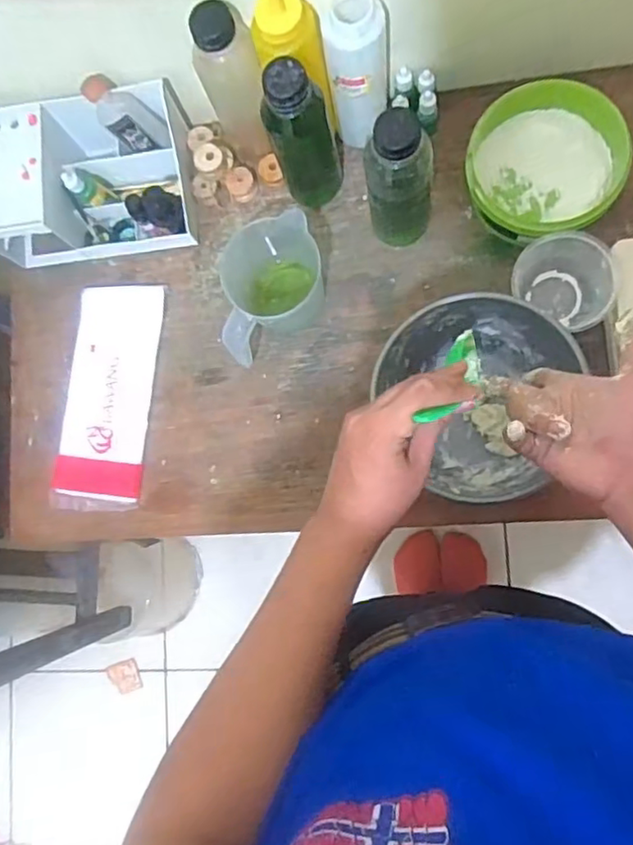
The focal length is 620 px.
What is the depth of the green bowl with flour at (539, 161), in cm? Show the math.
Opposite edges: (464, 161), (632, 161)
Actual size: about 17.8 cm
Size in the image = 632 - 464 = 168 px
Depth = focal length * actual size / size in the image = 620 * 17.8 / 168 = 65.7 cm
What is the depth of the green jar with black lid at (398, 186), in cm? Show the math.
Opposite edges: (397, 108), (397, 248)
Actual size: about 14.0 cm
Size in the image = 248 - 108 = 140 px
Depth = focal length * actual size / size in the image = 620 * 14.0 / 140 = 62.0 cm
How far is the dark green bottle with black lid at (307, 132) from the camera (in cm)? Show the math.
Opposite edges: (276, 58), (325, 205)
Actual size: about 15.9 cm
Size in the image = sqrt((325 - 276)^2 + (205 - 58)^2) = 155 px
Depth = focal length * actual size / size in the image = 620 * 15.9 / 155 = 63.6 cm
